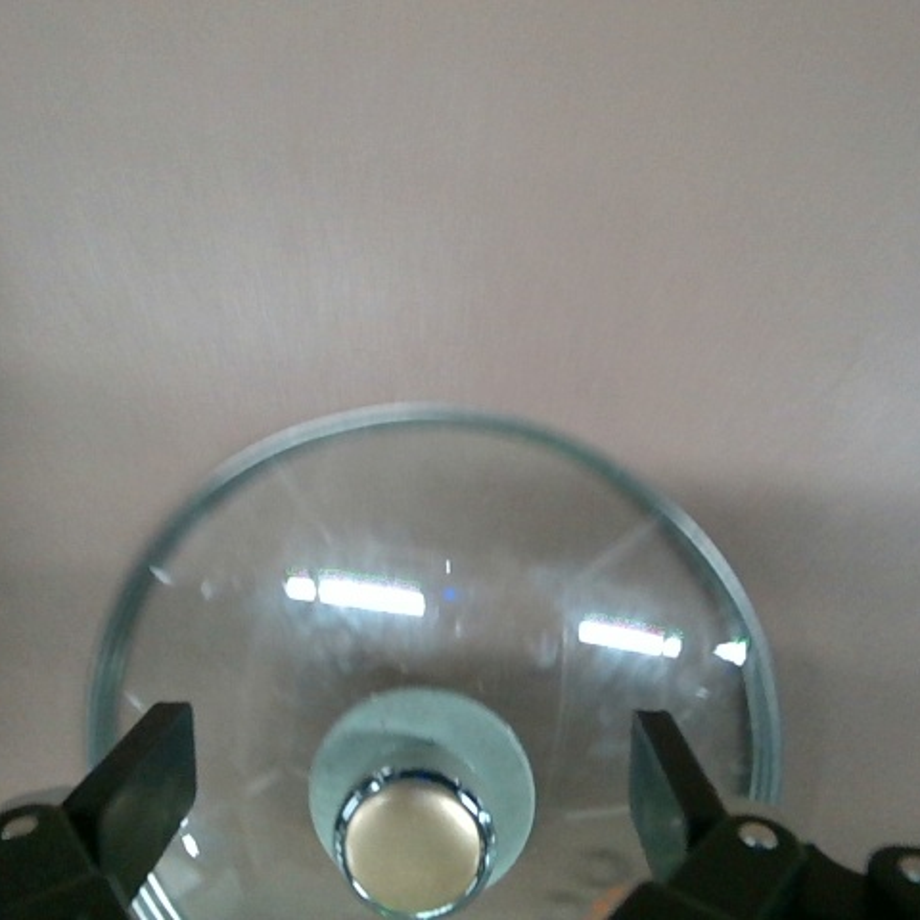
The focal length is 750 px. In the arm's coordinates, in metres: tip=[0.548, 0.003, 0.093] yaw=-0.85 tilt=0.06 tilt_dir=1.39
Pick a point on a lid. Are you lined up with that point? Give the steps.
Lid: pixel (413, 612)
Going straight down, the gripper lands at: (442, 635)
Error right in the picture ≈ -0.010 m
Error up in the picture ≈ 0.008 m
Picture right, in the arm's axes = (cos(yaw), sin(yaw)) = (cos(-0.85), sin(-0.85)) = (0.660, -0.751)
Picture up, in the arm's axes = (-sin(yaw), cos(yaw)) = (0.751, 0.660)
Move = error right × picture right + error up × picture up = -0.010 × (0.660, -0.751) + 0.008 × (0.751, 0.660) = (-0.001, 0.013) m
Goal = tip + move = (0.548, 0.003) + (-0.001, 0.013) = (0.547, 0.016) m
Distance to move = √((-0.001)² + 0.013²) = 0.013 m
Lined up (within 0.02 m)? 0.013 < 0.02, so yes
